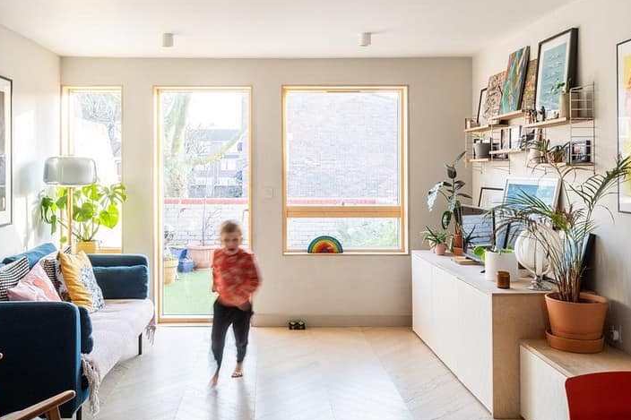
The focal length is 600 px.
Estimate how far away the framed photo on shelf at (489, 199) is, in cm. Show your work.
Edge pixels: (478, 198), (503, 198)
Physical size ≈ 21.2 cm
Apparent size = 503 - 478 = 25 px
Depth = focal length · physical size / apparent size = 600 · 21.2 / 25 = 508.8 cm
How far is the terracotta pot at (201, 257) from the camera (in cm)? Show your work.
Edge pixels: (187, 249), (215, 249)
Physical size ≈ 27.5 cm
Apparent size = 215 - 187 = 28 px
Depth = focal length · physical size / apparent size = 600 · 27.5 / 28 = 589.3 cm
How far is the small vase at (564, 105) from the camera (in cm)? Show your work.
Edge pixels: (564, 92), (563, 118)
Physical size ≈ 15.9 cm
Apparent size = √((564 - 563)² + (118 - 92)²) = 26 px
Depth = focal length · physical size / apparent size = 600 · 15.9 / 26 = 366.9 cm
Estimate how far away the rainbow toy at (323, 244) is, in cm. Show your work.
Edge pixels: (307, 247), (343, 247)
Physical size ≈ 34.6 cm
Apparent size = 343 - 307 = 36 px
Depth = focal length · physical size / apparent size = 600 · 34.6 / 36 = 576.7 cm
